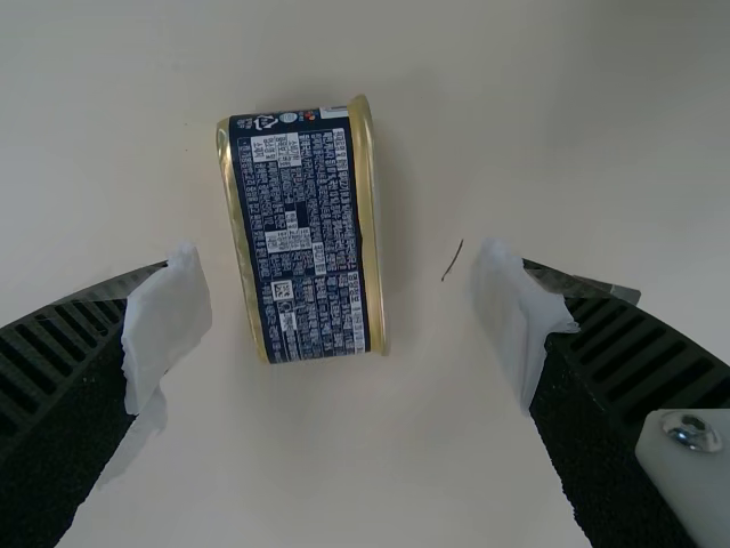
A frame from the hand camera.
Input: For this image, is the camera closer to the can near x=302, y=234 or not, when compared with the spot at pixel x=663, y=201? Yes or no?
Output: Yes
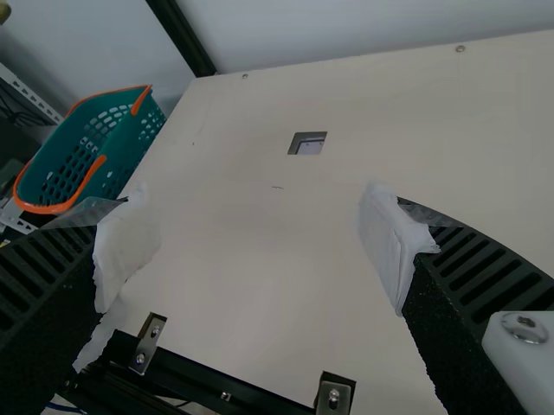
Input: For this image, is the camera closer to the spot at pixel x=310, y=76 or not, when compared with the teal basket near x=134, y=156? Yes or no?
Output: Yes
